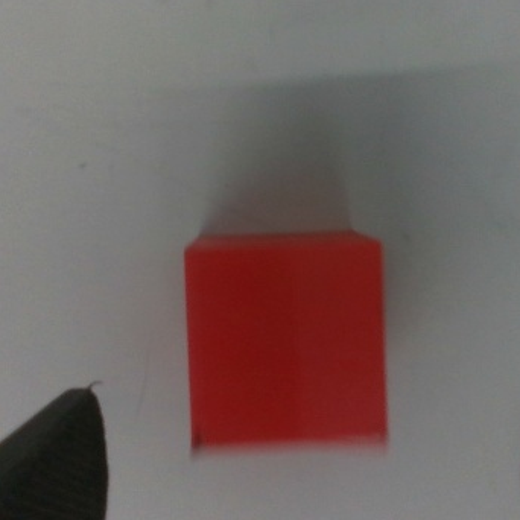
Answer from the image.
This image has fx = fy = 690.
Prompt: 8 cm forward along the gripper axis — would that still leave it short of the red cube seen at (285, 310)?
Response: No

